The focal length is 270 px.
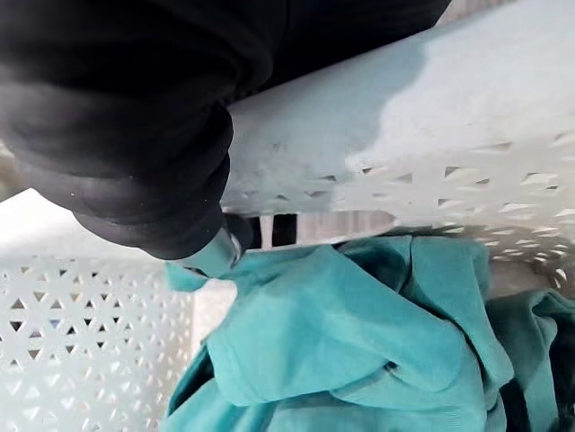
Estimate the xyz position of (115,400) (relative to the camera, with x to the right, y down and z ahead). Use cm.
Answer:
(-11.9, 12.5, 19.5)

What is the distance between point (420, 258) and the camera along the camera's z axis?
0.443ft

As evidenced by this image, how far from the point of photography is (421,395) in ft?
0.385

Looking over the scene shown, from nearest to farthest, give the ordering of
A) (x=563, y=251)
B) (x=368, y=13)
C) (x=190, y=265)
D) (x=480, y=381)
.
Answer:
(x=368, y=13)
(x=190, y=265)
(x=480, y=381)
(x=563, y=251)

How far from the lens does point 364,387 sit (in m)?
0.125

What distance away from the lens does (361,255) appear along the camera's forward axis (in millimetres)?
145

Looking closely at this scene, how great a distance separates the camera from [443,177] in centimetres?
8.5

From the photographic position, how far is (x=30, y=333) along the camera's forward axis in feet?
0.520

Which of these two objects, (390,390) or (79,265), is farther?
(79,265)

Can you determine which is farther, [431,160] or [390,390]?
[390,390]

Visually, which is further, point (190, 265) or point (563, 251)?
point (563, 251)

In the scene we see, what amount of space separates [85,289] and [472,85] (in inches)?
9.01

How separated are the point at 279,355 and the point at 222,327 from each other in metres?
0.036

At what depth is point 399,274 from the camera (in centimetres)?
14.1

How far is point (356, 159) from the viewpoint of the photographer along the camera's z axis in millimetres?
76

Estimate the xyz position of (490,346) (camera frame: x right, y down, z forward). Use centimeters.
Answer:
(9.2, 5.2, 11.7)

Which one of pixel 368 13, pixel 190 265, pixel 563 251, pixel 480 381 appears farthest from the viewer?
pixel 563 251

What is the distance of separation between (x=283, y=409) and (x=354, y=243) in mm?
91

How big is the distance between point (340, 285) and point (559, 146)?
0.283ft

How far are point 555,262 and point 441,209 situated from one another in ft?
0.557

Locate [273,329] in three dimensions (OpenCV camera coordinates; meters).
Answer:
(-0.003, 0.049, 0.130)

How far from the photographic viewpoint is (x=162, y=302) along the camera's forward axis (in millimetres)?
236
